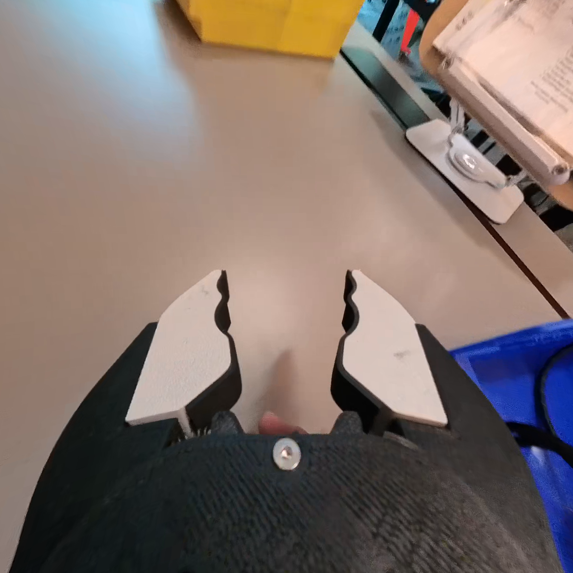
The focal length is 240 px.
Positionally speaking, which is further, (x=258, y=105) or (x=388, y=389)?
(x=258, y=105)

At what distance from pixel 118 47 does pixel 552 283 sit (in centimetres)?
67.4

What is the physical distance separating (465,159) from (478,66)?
163 millimetres

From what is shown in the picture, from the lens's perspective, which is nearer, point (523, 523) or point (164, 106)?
point (523, 523)

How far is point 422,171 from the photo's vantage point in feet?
1.277

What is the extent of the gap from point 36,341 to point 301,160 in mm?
307

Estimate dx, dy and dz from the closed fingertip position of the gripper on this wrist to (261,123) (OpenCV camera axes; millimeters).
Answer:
(-33, -206, 171)

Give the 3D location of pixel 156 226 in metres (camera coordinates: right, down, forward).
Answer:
(-0.114, -0.052, 0.210)

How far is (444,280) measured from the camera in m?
0.293

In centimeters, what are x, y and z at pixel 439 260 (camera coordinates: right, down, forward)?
(19.5, -3.4, 30.7)

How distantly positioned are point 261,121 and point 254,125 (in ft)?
0.047

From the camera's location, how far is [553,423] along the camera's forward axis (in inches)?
9.64

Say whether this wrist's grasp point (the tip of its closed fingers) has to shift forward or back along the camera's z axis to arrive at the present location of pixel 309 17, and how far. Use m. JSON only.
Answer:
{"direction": "forward", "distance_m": 0.236}

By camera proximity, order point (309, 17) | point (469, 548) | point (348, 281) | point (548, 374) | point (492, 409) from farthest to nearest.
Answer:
point (309, 17)
point (548, 374)
point (348, 281)
point (492, 409)
point (469, 548)

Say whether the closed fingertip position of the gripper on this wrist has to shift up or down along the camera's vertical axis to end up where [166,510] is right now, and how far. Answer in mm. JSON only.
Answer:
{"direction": "down", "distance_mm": 48}

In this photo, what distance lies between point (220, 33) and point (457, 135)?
452 mm

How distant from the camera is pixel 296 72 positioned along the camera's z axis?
0.401 meters

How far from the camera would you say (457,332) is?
263mm

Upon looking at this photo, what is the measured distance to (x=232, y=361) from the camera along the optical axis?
74mm

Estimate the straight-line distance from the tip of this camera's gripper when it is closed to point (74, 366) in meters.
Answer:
0.147

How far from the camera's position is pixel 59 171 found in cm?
20.4

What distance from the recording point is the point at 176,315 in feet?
0.303

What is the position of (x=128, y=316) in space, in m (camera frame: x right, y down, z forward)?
(-0.114, 0.021, 0.174)

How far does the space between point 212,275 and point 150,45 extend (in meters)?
0.391

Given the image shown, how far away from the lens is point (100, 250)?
0.615ft

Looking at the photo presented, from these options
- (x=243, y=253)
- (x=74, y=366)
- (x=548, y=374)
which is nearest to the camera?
(x=74, y=366)
